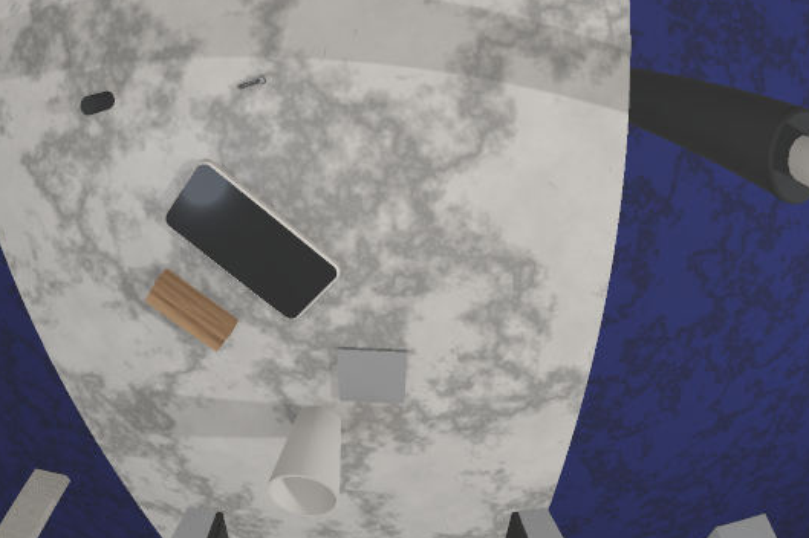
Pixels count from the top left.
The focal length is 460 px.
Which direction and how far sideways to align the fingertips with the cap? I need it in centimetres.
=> 20.7 centimeters to the left
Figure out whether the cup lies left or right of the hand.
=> left
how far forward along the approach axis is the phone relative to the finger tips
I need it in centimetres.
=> 26.8 centimeters
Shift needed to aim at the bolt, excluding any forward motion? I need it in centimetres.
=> 8.3 centimeters to the left and 16.1 centimeters up
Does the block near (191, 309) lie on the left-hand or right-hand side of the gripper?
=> left
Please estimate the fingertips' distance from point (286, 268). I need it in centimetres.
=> 27.9 centimeters
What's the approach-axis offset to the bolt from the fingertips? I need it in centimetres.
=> 24.1 centimeters
